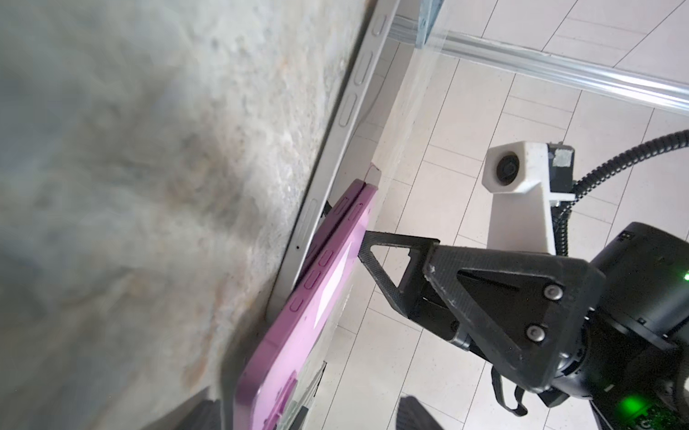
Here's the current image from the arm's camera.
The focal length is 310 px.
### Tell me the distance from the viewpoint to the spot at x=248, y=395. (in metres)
0.088 metres, roughly.

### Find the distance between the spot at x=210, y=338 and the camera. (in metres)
Estimated at 0.078 metres.

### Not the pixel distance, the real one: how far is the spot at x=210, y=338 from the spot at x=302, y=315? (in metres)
Estimated: 0.038 metres.

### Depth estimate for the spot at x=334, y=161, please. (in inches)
About 4.4 inches.

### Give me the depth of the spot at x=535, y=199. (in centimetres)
Looks like 21.0 centimetres.

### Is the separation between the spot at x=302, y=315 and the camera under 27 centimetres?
yes

